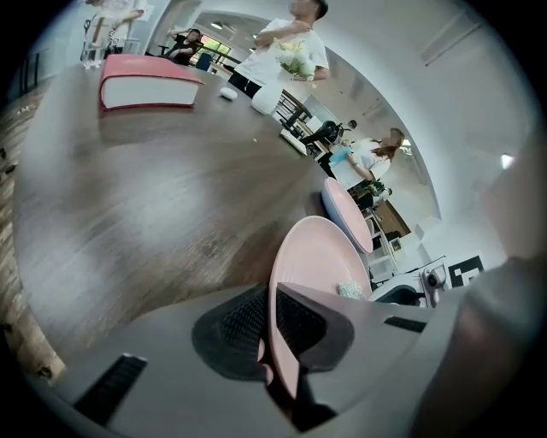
**Question:** Between pixel x=378, y=234 and pixel x=244, y=233, what's closest to the camera?
A) pixel x=244, y=233
B) pixel x=378, y=234
**Answer:** A) pixel x=244, y=233

**Question:** I need to know if pixel x=213, y=248 is closer than 4.5 centimetres to the camera.
A) No
B) Yes
**Answer:** A) No

**Question:** Taking 20 centimetres as the threshold, is pixel x=189, y=266 beyond it from the camera?
A) Yes
B) No
**Answer:** B) No

**Question:** How far are pixel x=213, y=248 and pixel x=189, y=266 from each other?
A) 2.5 centimetres
B) 8.1 centimetres
C) 4.5 centimetres
**Answer:** A) 2.5 centimetres

**Question:** Find the distance between pixel x=339, y=120 and the camera.
A) 838.5 centimetres
B) 354.3 centimetres
C) 545.1 centimetres
D) 230.3 centimetres
**Answer:** B) 354.3 centimetres

**Question:** distance from camera to pixel x=276, y=194?
A) 12.2 centimetres
B) 20.3 centimetres
**Answer:** B) 20.3 centimetres

**Question:** From the camera, how far is pixel x=378, y=241?
A) 433.5 centimetres
B) 146.4 centimetres
C) 251.9 centimetres
D) 745.9 centimetres
**Answer:** C) 251.9 centimetres

**Question:** Roughly how far is pixel x=378, y=234 from pixel x=339, y=120 in the actual scene?
A) 399.3 centimetres
B) 197.5 centimetres
**Answer:** A) 399.3 centimetres

